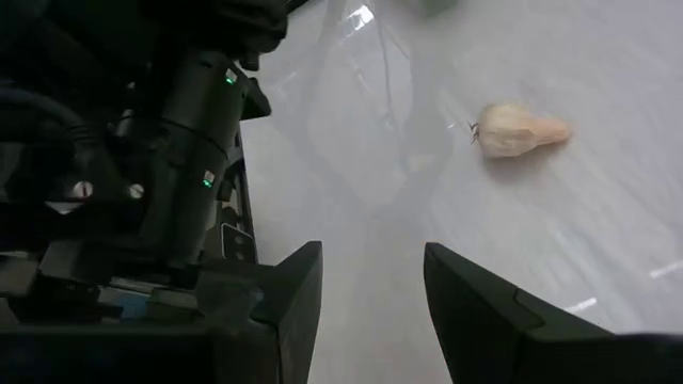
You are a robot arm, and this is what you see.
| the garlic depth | 0.242 m |
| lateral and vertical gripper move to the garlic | Right 0.105 m, then up 0.012 m |
